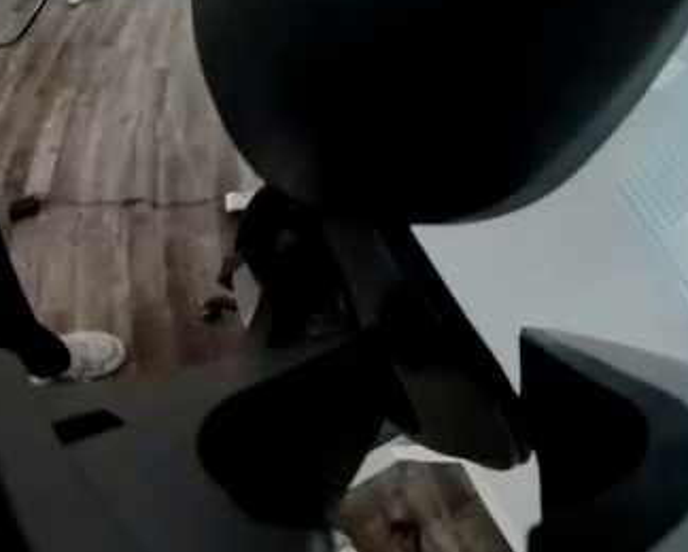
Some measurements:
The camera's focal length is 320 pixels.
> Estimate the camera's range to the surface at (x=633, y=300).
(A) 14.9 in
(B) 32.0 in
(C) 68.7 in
A
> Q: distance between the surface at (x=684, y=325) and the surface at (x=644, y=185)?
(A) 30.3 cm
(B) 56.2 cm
A
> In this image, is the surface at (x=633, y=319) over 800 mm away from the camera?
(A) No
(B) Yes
A
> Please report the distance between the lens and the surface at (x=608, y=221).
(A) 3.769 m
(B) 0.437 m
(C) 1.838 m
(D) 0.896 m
B
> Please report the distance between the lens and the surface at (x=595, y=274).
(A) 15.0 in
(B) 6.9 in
A
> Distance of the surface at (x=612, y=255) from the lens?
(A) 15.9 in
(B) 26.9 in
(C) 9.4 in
A
